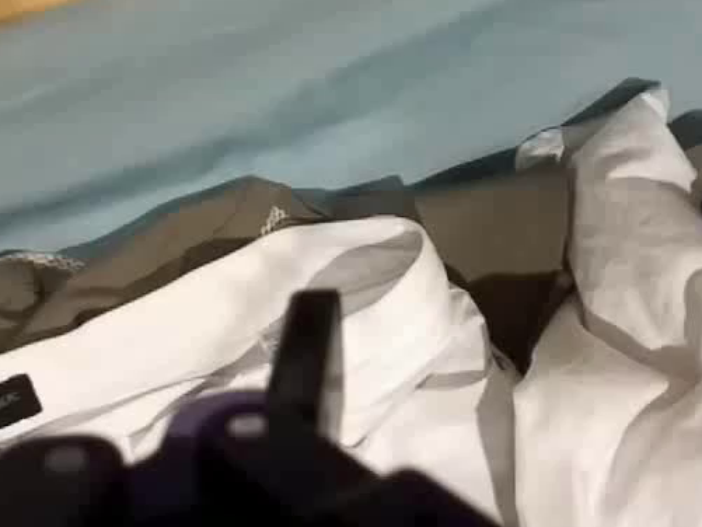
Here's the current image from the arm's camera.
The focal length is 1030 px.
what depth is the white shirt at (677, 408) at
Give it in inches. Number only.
16.6
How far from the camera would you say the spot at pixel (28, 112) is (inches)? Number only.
16.9
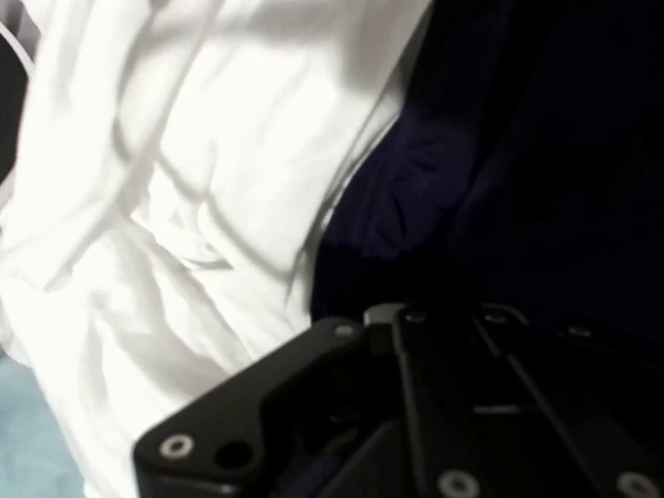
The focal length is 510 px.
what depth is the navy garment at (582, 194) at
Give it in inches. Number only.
6.9
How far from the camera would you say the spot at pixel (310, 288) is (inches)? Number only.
7.2
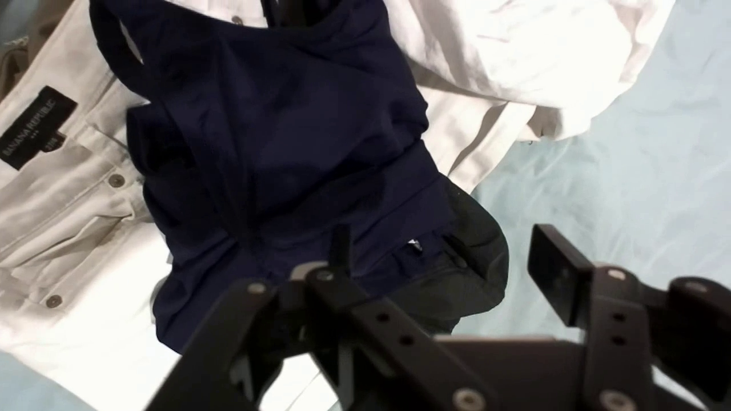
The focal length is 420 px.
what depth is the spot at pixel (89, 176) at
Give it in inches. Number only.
11.2
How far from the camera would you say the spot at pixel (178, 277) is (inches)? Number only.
12.2
